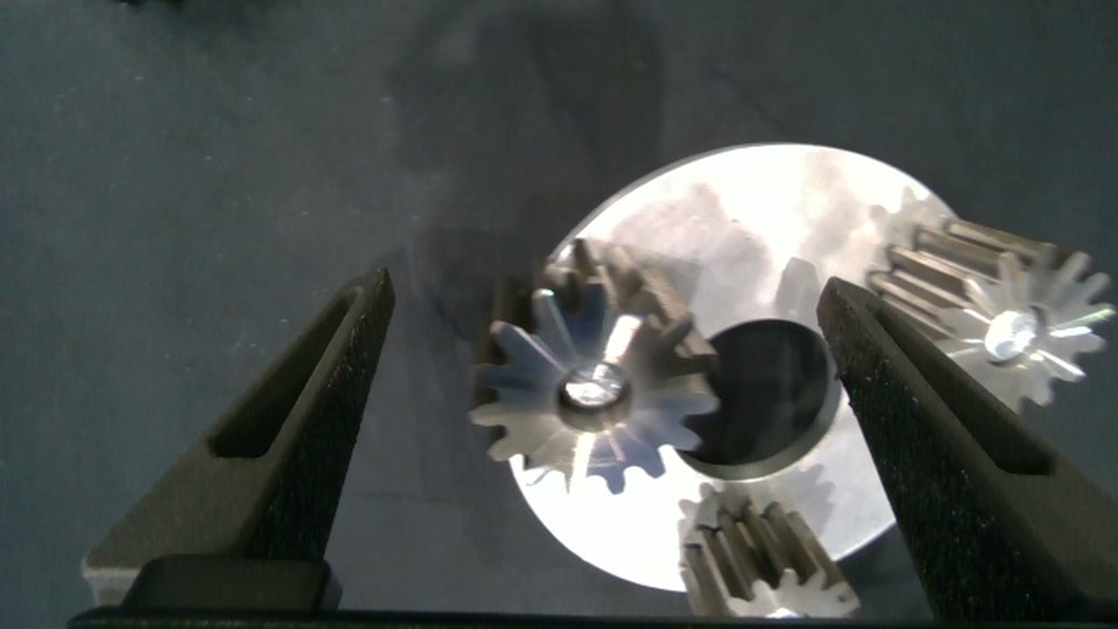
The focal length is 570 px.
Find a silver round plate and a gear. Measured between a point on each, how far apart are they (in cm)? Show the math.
Silver round plate: at (759, 219), depth ≈ 13.7 cm
Gear: at (759, 570), depth ≈ 15.0 cm
Difference across the image ≈ 9.1 cm
Depth difference = 15.0 - 13.7 = 1.3 cm
Distance = √(difference across the image² + depth difference²) = √(9.1² + 1.3²) = 9.2 cm
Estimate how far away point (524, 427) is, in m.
0.117
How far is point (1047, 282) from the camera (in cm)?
11.8
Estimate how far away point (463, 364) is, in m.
0.154
